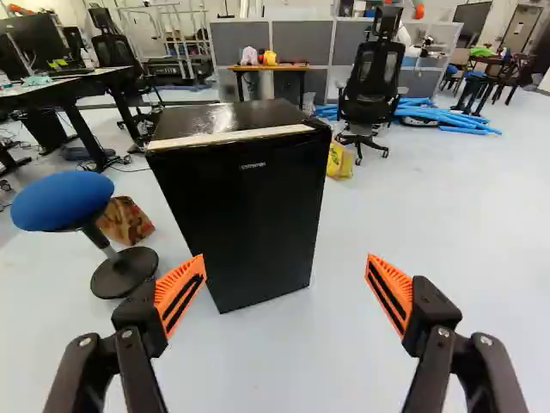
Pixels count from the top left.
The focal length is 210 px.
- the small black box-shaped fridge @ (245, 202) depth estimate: 0.581 m
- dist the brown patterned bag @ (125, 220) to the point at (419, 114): 3.478 m
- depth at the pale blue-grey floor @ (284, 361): 0.785 m
